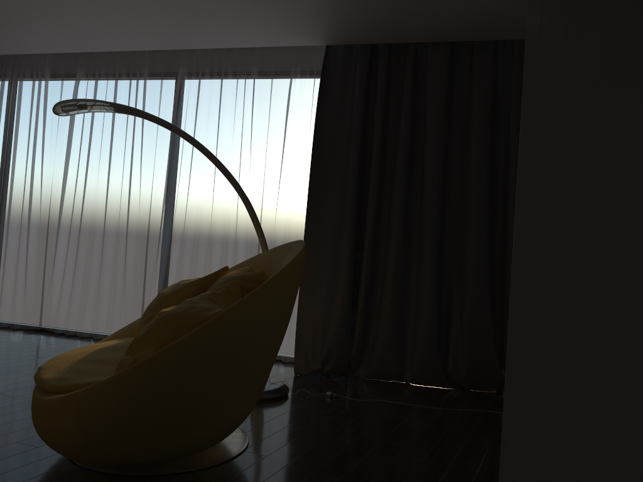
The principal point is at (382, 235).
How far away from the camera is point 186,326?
208 cm

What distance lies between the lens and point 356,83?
417cm

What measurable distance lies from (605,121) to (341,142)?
146 inches

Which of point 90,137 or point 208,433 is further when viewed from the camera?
point 90,137

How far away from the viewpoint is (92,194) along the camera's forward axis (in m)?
5.17

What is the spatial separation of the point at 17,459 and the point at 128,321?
2796 millimetres

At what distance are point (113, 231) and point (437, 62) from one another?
3315mm

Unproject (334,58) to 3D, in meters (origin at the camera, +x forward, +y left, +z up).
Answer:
(4.31, 0.37, 1.38)

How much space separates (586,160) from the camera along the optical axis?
2.16 feet

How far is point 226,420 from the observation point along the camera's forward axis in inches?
85.9

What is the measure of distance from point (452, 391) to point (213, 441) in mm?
2208

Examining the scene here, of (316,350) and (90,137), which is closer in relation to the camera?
(316,350)

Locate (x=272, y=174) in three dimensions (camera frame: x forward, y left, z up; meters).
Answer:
(4.74, 0.94, 0.52)

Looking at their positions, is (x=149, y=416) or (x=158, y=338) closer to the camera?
(x=149, y=416)

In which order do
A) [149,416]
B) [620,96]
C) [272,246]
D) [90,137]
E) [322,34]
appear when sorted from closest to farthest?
[620,96] → [149,416] → [322,34] → [272,246] → [90,137]

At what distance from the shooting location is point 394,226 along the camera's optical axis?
4.09m

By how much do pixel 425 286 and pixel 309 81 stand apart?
206cm

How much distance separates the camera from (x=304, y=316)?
13.8ft

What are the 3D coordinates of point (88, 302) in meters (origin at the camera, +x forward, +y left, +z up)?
(5.10, 2.72, -0.62)

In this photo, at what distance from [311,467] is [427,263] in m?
1.89

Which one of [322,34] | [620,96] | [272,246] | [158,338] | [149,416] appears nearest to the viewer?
[620,96]

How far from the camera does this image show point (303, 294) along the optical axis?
13.8ft

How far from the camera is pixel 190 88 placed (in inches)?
195
